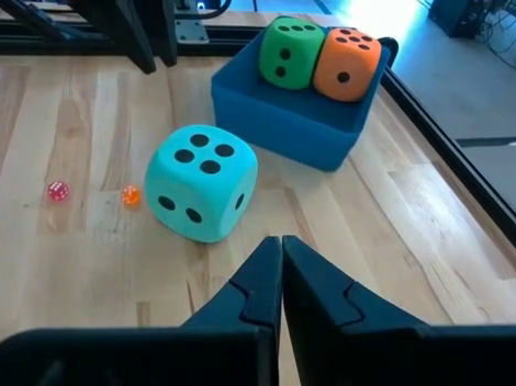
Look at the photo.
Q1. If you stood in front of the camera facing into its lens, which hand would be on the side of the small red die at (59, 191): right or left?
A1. right

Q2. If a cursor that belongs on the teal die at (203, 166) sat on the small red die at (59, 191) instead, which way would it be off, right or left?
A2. left

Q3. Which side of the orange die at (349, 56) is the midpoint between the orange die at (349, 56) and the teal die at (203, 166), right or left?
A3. left

